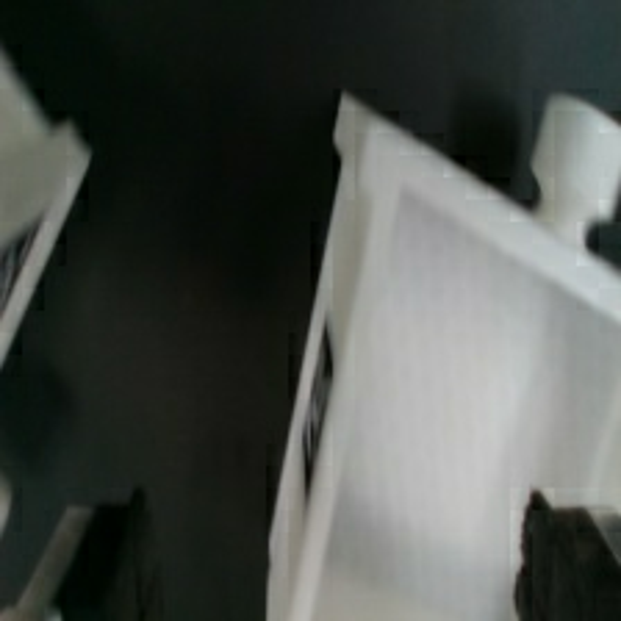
[INFO] the spot at [431, 142] camera depth: 4.9 inches
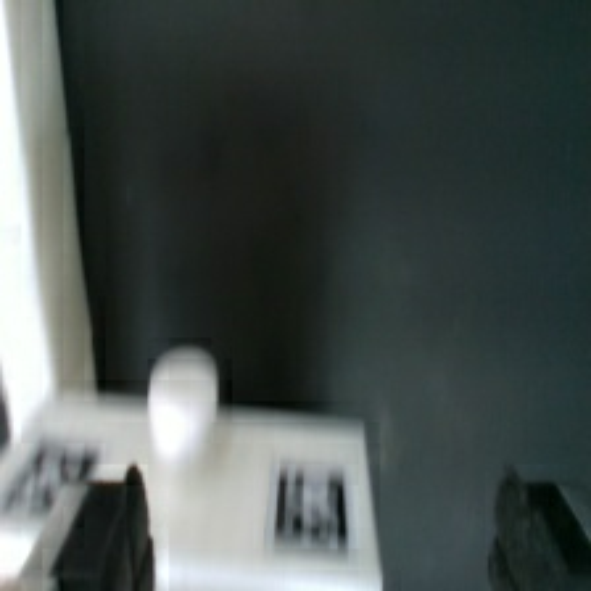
[INFO] the spot at [544, 249] camera depth: 7.0 inches
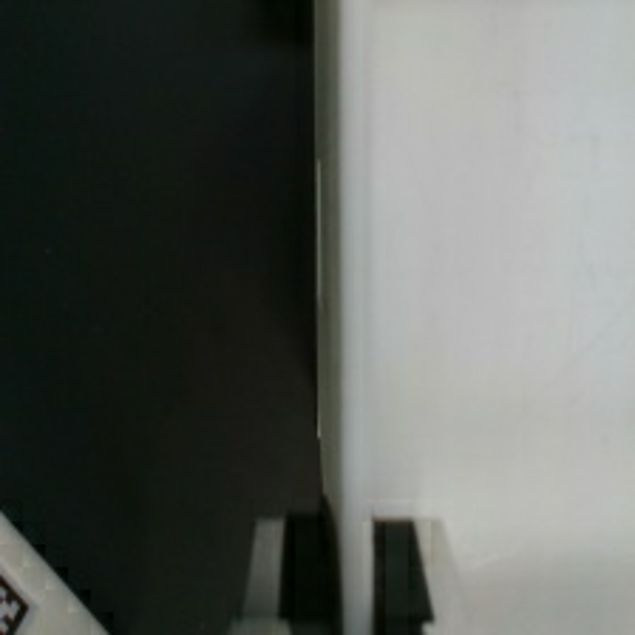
[INFO] the spot at [168, 225] camera depth: 6.8 inches
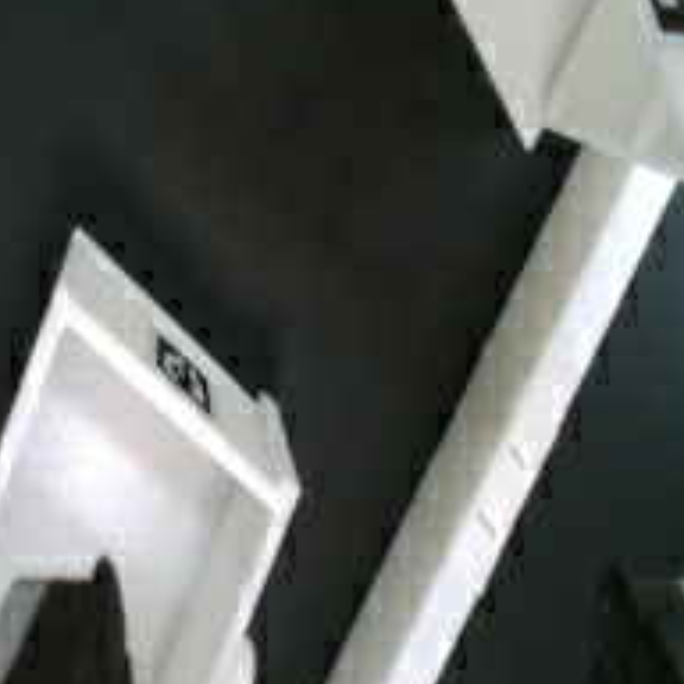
[INFO] the spot at [536, 12] camera depth: 9.0 inches
